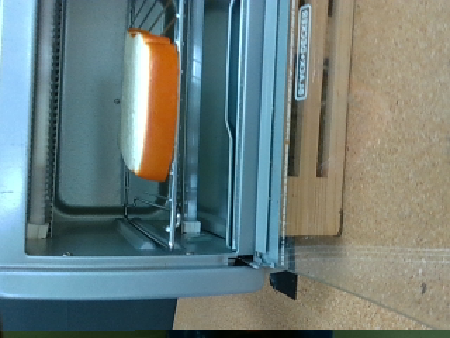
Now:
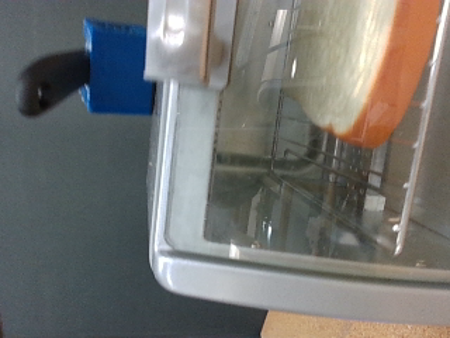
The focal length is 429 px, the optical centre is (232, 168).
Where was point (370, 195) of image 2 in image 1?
[188, 221]
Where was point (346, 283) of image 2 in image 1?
[133, 272]
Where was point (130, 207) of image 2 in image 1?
hidden
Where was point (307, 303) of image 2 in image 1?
[105, 290]
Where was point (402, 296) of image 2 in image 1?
[175, 276]
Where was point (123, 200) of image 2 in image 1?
hidden
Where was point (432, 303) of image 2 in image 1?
[197, 278]
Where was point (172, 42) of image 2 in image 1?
out of view
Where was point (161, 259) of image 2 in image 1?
out of view
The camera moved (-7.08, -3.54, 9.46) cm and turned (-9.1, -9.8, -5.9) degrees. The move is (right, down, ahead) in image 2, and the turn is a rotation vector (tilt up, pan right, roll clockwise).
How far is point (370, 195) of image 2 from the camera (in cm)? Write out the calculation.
In image 1: (188, 221)
Lens distortion: small
Corrected for the turn = (188, 221) rotated by (9.1, 9.8, 5.9) degrees = (260, 152)
Disparity in x = 260 − 370 = -110 px
Pixels from centre = 260 − 232 = 28 px
Depth = (focal length × move right − pixels from centre × move ahead) ÷ disparity = (429 × (-7.08) − 28 × 9.46) ÷ (-110) = (-3037.32 − 264.88) ÷ (-110) = -3302.2 ÷ (-110) = 30.0 cm
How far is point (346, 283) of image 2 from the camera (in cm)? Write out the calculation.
In image 1: (133, 272)
Lens distortion: small
Corrected for the turn = (133, 272) rotated by (9.1, 9.8, 5.9) degrees = (203, 194)
Disparity in x = 203 − 346 = -143 px
Pixels from centre = 203 − 232 = -29 px
Depth = (focal length × move right − pixels from centre × move ahead) ÷ disparity = (429 × (-7.08) − (-29) × 9.46) ÷ (-143) = (-3037.32 − (-274.34)) ÷ (-143) = -2762.98 ÷ (-143) = 19.3 cm
